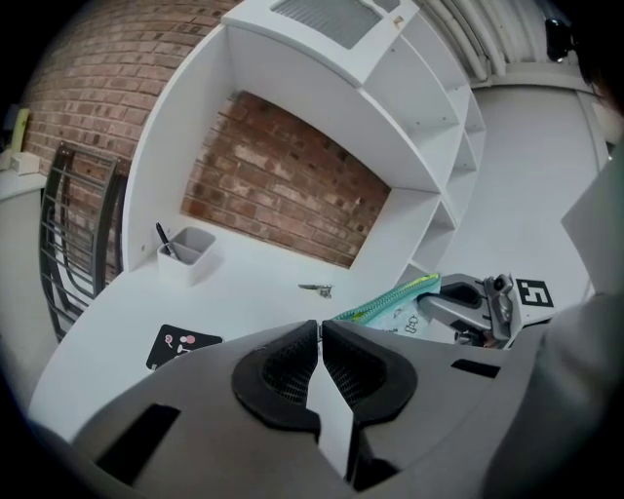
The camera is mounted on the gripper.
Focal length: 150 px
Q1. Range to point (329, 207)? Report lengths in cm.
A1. 61.3 cm

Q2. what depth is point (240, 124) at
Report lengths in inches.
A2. 14.7 in

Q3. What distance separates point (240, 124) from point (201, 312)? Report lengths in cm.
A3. 55.5 cm

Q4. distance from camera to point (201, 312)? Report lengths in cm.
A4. 22.3 cm

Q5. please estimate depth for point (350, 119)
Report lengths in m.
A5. 0.296 m

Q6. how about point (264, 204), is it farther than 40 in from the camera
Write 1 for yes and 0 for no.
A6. 0

